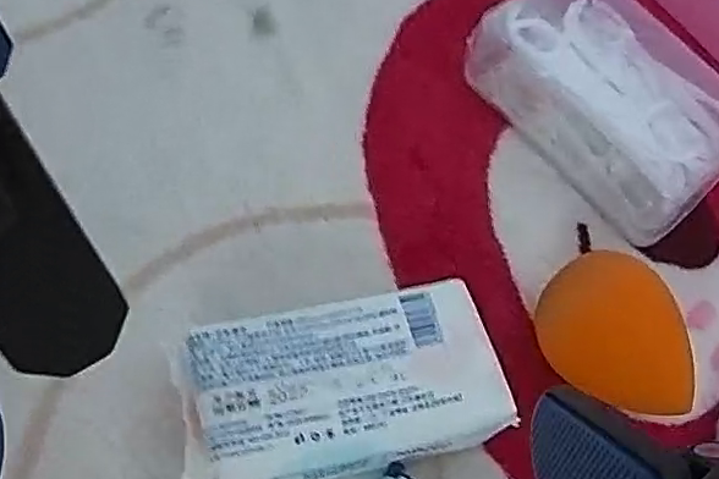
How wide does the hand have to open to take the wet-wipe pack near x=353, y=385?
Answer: roughly 4.4 centimetres
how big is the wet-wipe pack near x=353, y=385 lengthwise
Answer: It's about 8.2 centimetres long.
